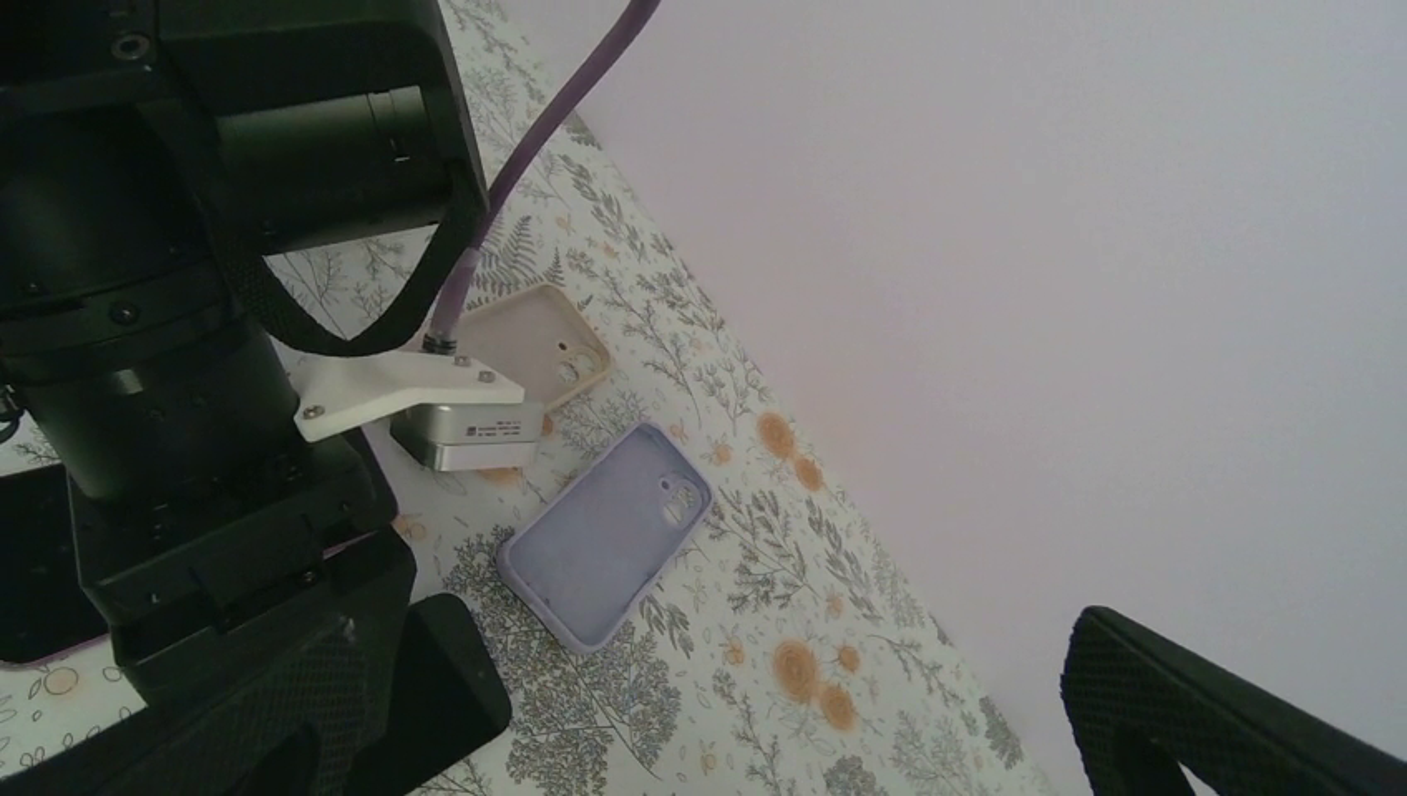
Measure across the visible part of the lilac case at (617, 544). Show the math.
Real size ≈ 7.6 cm
Edges: (566, 487), (652, 582)
Size in the image = sqrt((652 - 566)^2 + (582 - 487)^2) = 128 px
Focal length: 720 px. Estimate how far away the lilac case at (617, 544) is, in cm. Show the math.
Depth = focal length * real size / size in the image = 720 * 7.6 / 128 = 42.8 cm
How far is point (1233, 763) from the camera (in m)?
0.065
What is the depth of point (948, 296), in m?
0.487
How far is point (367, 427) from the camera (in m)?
0.364
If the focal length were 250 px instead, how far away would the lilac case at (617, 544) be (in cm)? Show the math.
Depth = focal length * real size / size in the image = 250 * 7.6 / 128 = 14.8 cm
